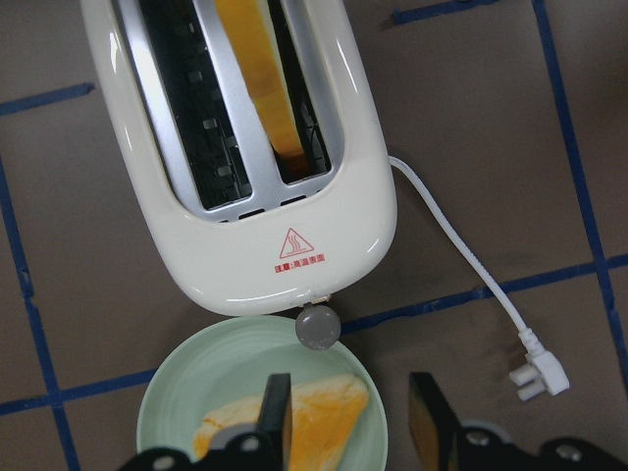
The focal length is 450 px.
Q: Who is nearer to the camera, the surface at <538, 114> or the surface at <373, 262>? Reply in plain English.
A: The surface at <373, 262>, it seems.
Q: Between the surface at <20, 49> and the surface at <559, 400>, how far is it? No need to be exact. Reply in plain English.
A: It's about 542 mm.
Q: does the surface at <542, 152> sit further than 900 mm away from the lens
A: no
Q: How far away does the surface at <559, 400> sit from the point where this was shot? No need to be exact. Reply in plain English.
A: Roughly 380 mm.
